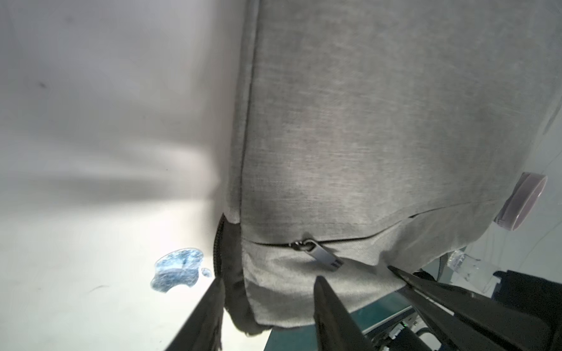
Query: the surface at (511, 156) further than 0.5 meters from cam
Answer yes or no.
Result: No.
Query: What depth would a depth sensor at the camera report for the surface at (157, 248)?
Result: Around 0.122 meters.
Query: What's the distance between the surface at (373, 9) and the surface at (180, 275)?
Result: Around 0.168 meters.
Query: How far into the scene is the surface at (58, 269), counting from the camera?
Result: Around 0.098 meters.
